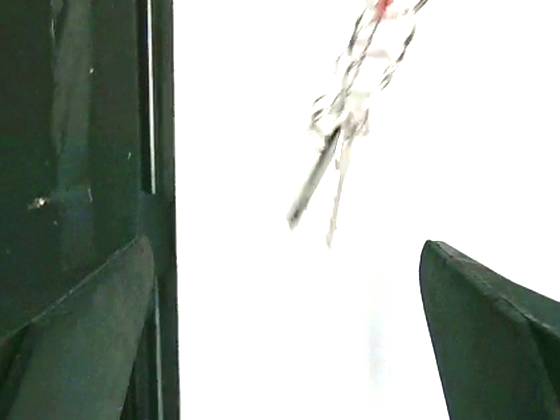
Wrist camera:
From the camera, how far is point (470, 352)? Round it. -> Roughly 4 inches.
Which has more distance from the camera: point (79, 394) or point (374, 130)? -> Point (374, 130).
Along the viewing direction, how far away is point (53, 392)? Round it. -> Roughly 4 inches.
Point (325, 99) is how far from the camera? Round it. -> Roughly 13 inches.
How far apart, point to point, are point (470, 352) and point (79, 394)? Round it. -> Roughly 3 inches.
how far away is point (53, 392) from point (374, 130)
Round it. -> Roughly 10 inches.
